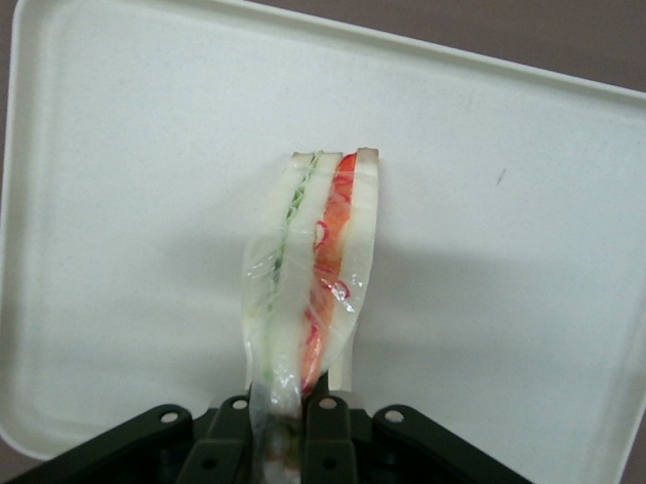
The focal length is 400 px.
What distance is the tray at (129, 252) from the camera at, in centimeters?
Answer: About 22.1cm.
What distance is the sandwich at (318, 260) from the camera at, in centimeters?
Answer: About 14.4cm.
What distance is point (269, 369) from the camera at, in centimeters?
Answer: About 12.6cm.
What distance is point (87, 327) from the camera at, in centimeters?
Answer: About 22.7cm.
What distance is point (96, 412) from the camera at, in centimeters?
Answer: About 23.4cm.
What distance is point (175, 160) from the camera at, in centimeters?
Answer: About 21.5cm.
